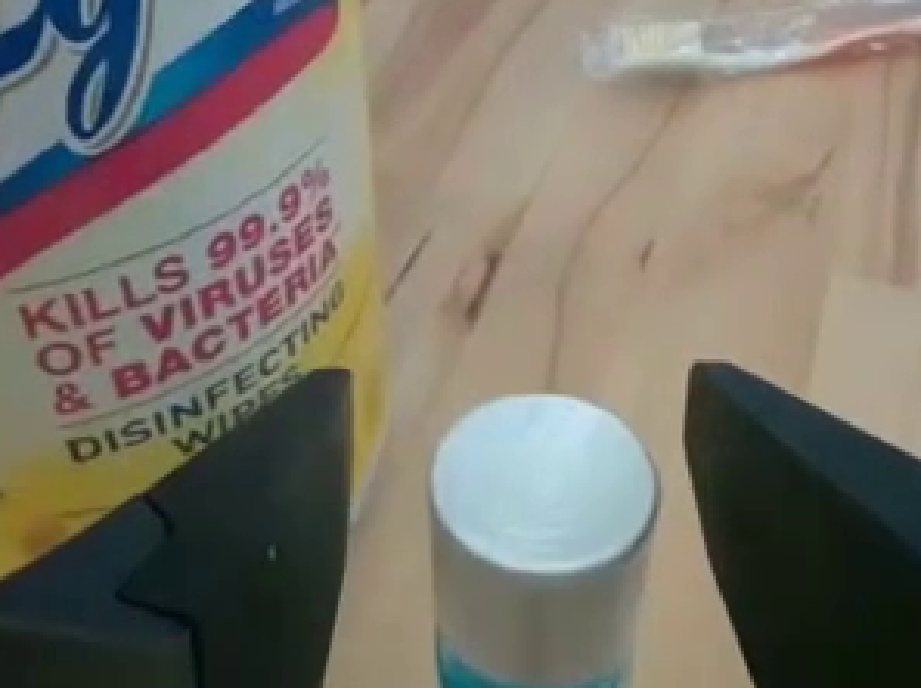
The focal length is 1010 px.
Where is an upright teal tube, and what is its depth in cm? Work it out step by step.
Pixel: (534, 584)
Opposite edges: (435, 579), (643, 579)
Size in the image = 643 - 435 = 208 px
Real size ≈ 2.0 cm
Depth = focal length × real size / size in the image = 1010 × 2.0 / 208 = 9.7 cm
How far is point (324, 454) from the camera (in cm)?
8.6
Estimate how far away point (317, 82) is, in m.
0.139
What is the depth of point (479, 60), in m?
0.344
